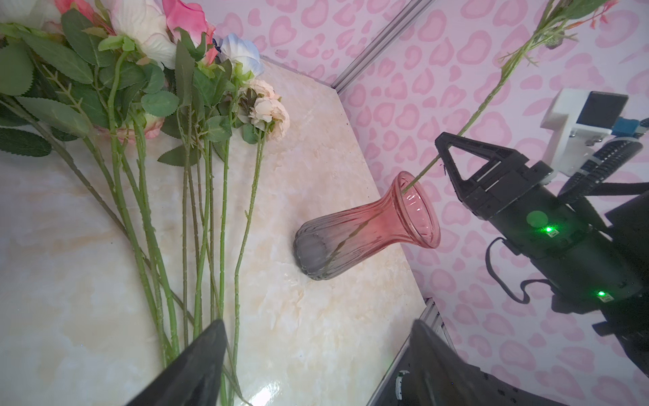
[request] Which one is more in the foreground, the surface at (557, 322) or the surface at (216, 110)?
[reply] the surface at (216, 110)
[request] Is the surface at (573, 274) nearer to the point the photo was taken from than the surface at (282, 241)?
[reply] yes
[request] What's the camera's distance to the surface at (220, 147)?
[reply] 0.370 metres
